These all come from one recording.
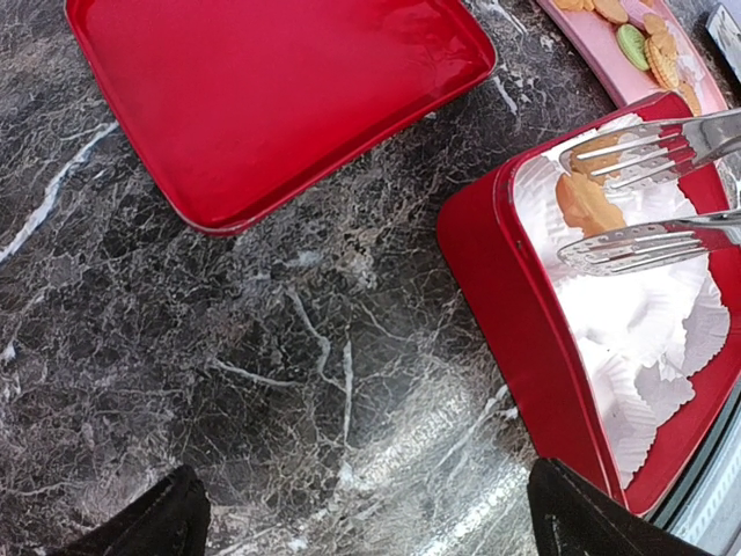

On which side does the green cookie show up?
Right
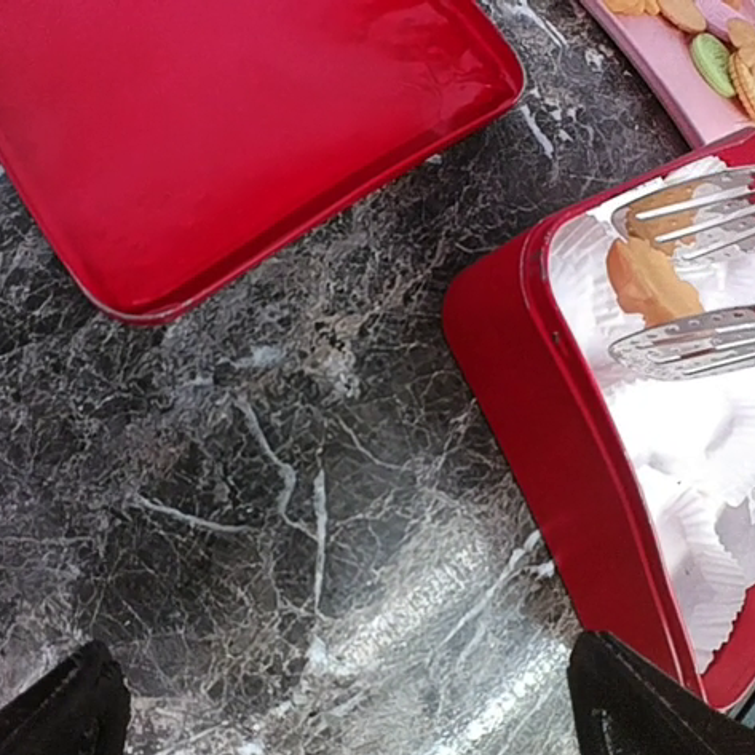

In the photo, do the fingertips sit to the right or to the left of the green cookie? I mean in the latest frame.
Left
